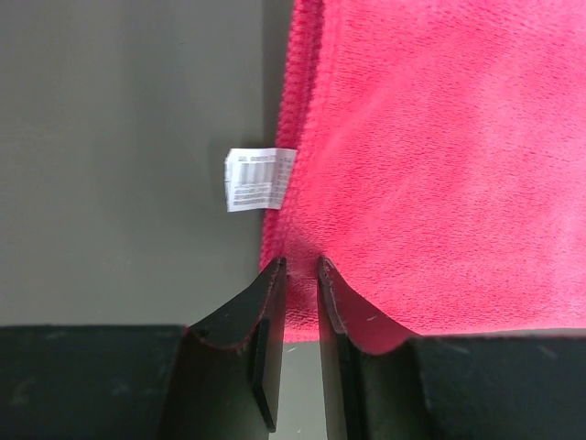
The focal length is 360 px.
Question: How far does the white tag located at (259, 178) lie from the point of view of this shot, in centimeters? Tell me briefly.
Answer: The z-distance from the camera to the white tag located at (259, 178) is 13.4 centimeters.

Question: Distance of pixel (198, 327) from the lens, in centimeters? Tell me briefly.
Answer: In this image, the depth of pixel (198, 327) is roughly 7.9 centimeters.

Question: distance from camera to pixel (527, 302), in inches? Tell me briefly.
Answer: The camera sees pixel (527, 302) at a depth of 7.3 inches.

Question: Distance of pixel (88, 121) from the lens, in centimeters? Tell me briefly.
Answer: Pixel (88, 121) has a depth from the camera of 12.5 centimeters.

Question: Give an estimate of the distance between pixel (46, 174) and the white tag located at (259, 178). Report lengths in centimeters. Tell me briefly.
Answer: The distance separating pixel (46, 174) and the white tag located at (259, 178) is roughly 7.6 centimeters.

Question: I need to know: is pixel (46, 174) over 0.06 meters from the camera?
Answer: yes

